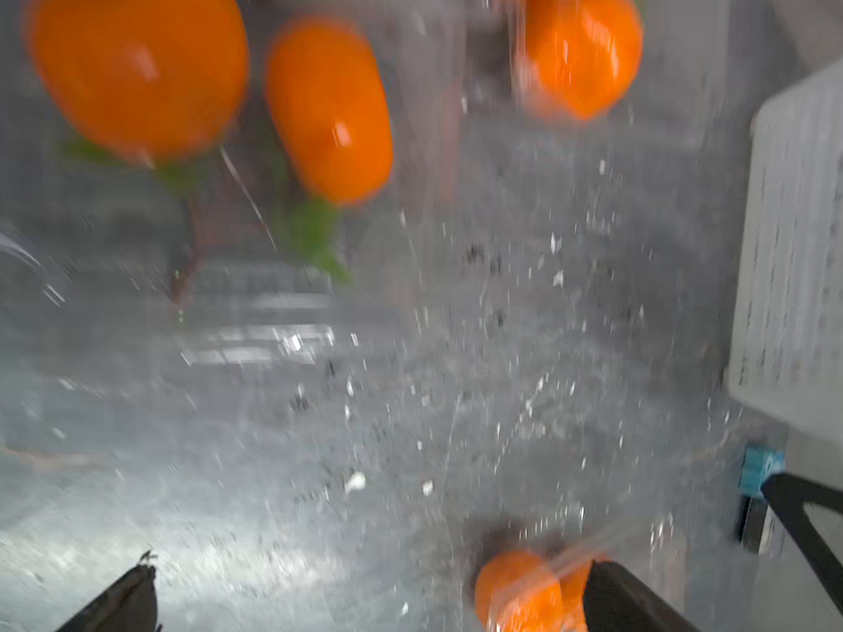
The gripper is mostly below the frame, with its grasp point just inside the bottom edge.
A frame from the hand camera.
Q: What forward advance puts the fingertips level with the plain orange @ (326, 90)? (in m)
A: Around 0.125 m forward.
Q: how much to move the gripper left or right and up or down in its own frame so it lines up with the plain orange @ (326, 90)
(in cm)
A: It's 1.8 cm to the left and 9.4 cm up.
